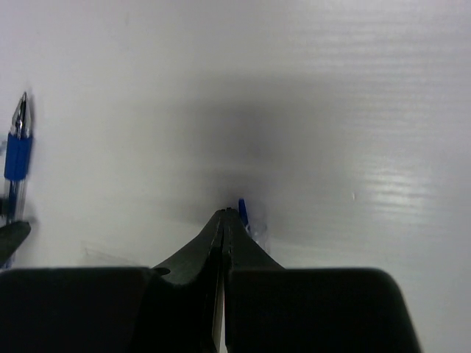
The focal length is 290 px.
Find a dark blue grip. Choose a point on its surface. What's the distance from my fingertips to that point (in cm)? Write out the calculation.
Where the fingertips would meet: at (226, 216), depth ≈ 14.9 cm
Dark blue grip: at (18, 148), depth ≈ 15.7 cm
Ahead = object depth - fingertip depth = 15.7 - 14.9 = 0.8 cm
Right of the fingertips ≈ -11.4 cm
Down from the fingertips ≈ -3.5 cm
Total distance = √(ahead² + right² + down²) = √(0.8² + (-11.4)² + (-3.5)²) = 12.0 cm
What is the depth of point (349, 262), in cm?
14.7
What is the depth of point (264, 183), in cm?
13.9
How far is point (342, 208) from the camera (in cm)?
13.6
